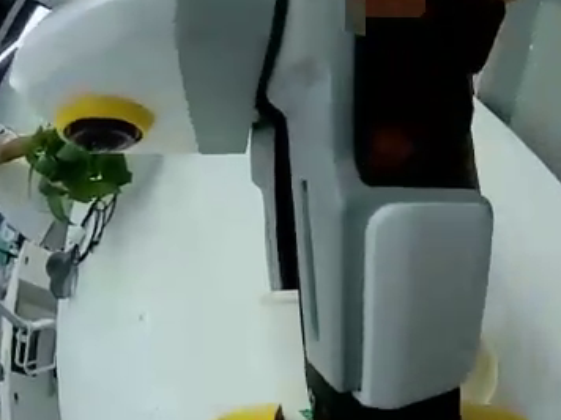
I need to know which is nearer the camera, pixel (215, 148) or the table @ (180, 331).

pixel (215, 148)

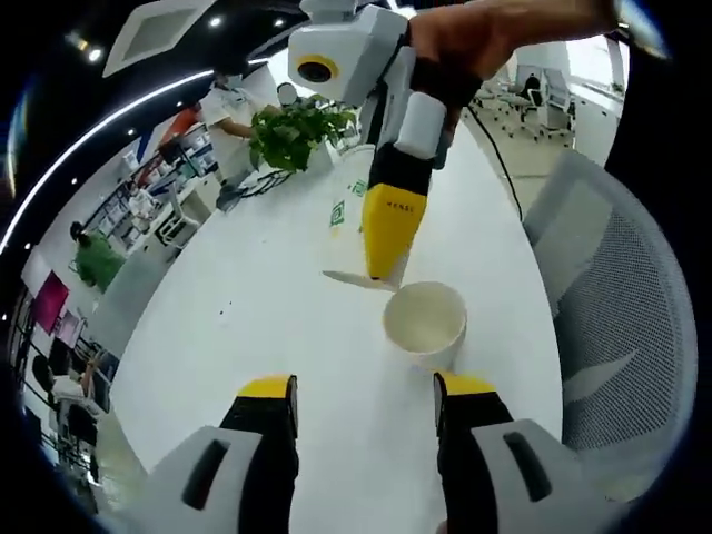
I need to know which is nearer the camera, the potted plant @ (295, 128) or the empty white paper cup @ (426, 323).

the empty white paper cup

